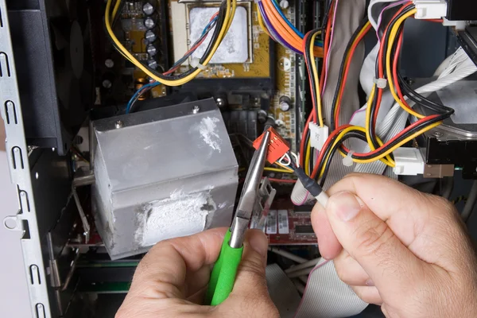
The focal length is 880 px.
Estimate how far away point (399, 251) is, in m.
0.506
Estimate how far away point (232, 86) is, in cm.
66.4
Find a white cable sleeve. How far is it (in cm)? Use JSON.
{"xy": [401, 116], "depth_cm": 58.8}
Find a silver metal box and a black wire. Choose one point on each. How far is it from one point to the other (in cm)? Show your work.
Silver metal box: pixel (162, 176), depth ~ 58.7 cm
Black wire: pixel (342, 72), depth ~ 59.7 cm
Difference in the image plane ~ 14.0 cm
Depth difference = 59.7 - 58.7 = 1.0 cm
Distance = sqrt(difference in the image plane**2 + depth difference**2) = sqrt(14.0**2 + 1.0**2) = 14.0 cm
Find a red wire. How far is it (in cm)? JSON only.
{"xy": [347, 73], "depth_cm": 60.9}
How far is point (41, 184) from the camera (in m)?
0.584
